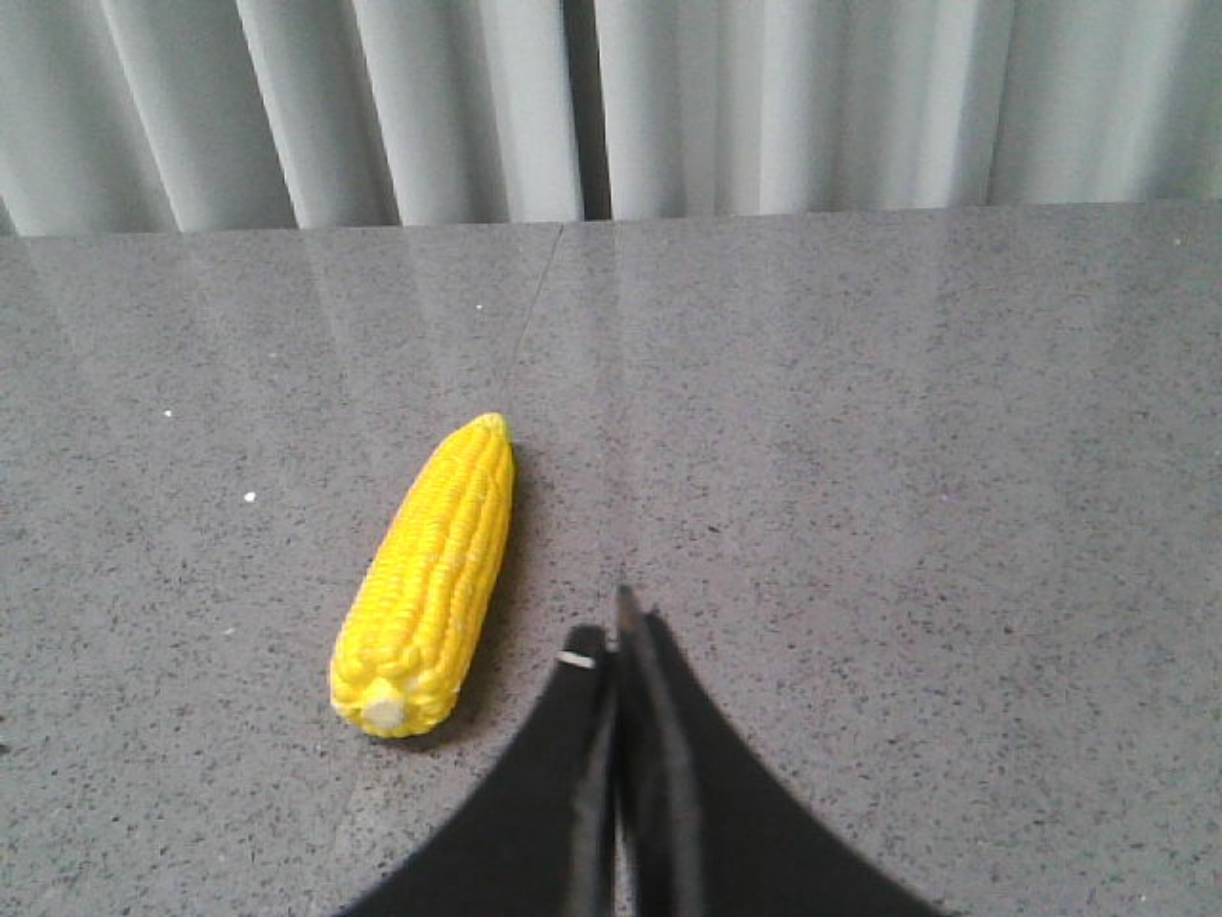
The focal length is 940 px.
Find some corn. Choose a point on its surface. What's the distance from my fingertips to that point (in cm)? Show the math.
Where the fingertips would meet: at (629, 694), depth ≈ 11.7 cm
Corn: at (432, 577), depth ≈ 34.5 cm
Ahead = object depth − fingertip depth = 34.5 − 11.7 = 22.8 cm
Right of the fingertips ≈ -6.6 cm
Down from the fingertips ≈ 2.0 cm
Straight-line distance = √(ahead² + right² + down²) = √(22.8² + (-6.6)² + 2.0²) = 23.8 cm
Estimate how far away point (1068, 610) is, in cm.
37.1
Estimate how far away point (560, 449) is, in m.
0.486
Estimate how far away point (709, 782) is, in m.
0.078
